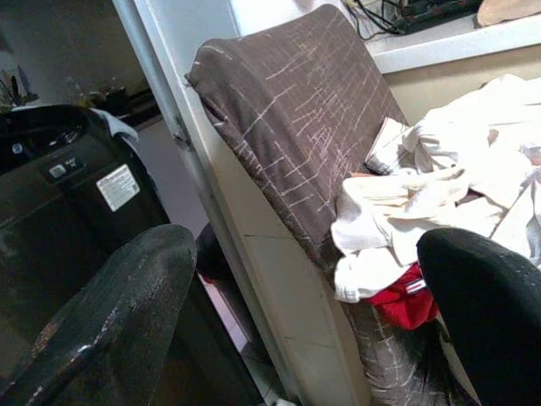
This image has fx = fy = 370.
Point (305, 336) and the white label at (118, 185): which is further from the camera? Point (305, 336).
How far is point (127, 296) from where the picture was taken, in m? 0.066 meters.
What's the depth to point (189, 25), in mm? 509 millimeters.
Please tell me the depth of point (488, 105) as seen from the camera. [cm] 43.2 centimeters.
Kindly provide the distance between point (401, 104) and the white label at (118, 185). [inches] 20.1 inches.
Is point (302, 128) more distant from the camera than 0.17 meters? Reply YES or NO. YES.
